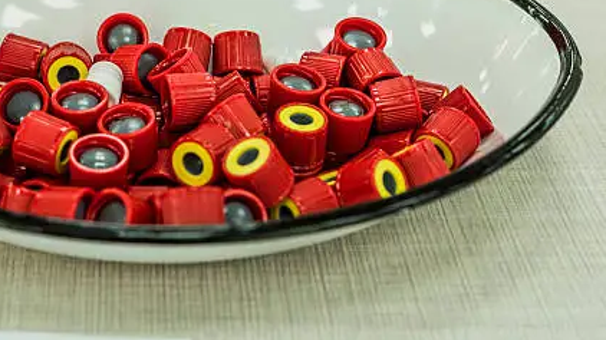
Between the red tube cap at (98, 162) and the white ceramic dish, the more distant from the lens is the white ceramic dish.
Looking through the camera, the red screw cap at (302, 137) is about 43.3 centimeters away.
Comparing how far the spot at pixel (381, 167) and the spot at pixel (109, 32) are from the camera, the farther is the spot at pixel (109, 32).
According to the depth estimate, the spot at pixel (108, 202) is 41.2 centimeters from the camera.
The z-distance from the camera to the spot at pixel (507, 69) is 47.1 centimeters.
